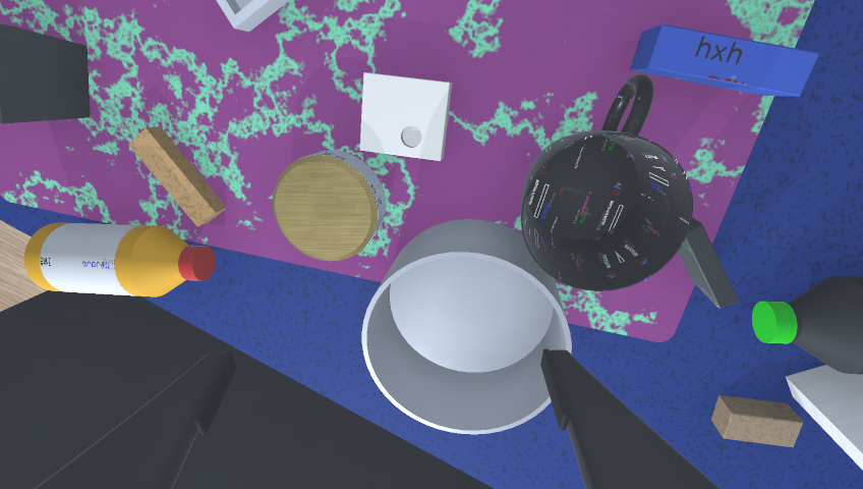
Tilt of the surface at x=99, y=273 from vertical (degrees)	90
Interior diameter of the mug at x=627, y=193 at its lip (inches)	4
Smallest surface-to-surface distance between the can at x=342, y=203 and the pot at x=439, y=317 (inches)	1
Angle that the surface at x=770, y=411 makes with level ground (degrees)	90
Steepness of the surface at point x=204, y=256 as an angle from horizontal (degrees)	90
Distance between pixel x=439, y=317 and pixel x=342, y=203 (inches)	5
